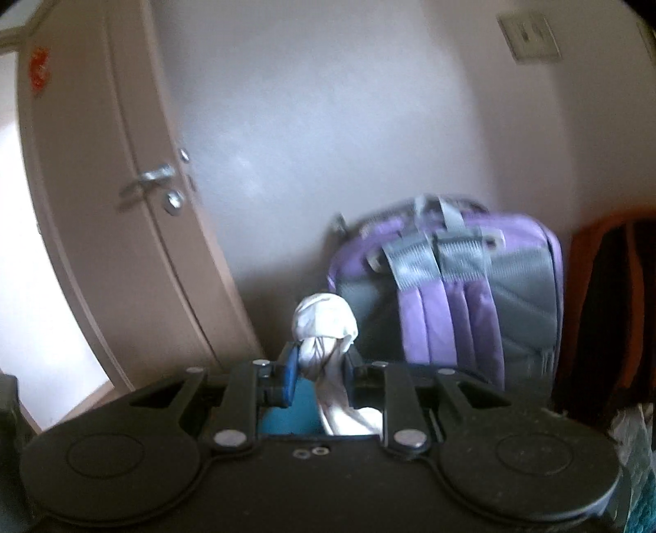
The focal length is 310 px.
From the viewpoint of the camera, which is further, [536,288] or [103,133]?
[103,133]

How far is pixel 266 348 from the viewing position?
813 mm

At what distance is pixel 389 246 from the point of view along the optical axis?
1.050 feet

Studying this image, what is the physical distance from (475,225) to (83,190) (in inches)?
36.09

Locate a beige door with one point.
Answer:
[103, 205]

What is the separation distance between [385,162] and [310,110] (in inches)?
6.58

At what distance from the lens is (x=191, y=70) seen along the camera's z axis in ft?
1.751

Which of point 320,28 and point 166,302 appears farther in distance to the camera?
point 166,302

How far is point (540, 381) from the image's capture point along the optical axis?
0.325 m

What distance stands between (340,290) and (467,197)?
0.865 feet

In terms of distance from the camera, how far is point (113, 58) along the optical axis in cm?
44.7

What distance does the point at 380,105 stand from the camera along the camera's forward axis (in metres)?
0.440

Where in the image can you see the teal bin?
(287, 414)

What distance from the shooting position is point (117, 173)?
57.6 cm

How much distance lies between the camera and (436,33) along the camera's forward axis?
0.341 metres

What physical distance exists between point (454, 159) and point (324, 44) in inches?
11.87

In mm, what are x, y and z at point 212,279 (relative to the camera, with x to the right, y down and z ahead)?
(-249, 8, 632)

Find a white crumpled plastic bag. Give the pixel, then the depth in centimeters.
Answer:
(324,324), 13.0 centimeters

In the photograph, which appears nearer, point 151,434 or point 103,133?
point 151,434

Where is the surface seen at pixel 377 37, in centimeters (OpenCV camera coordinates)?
(8.3, -39.2, 38.2)
